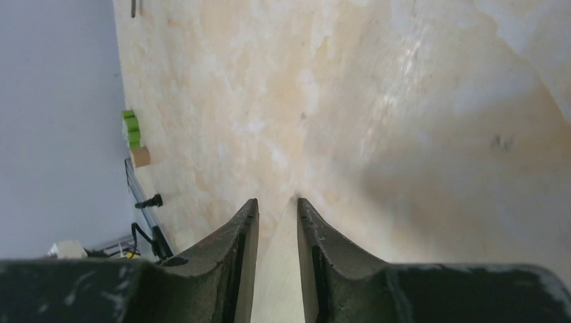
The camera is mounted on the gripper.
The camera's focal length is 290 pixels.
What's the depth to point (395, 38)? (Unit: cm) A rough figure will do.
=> 12 centimetres, roughly.
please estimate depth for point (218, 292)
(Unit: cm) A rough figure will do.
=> 6 centimetres.
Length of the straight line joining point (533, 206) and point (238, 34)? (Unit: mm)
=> That's roughly 194 millimetres.
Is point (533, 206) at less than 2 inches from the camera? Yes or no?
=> no
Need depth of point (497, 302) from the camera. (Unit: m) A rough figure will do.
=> Estimated at 0.03 metres.
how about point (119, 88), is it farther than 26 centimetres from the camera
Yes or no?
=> yes
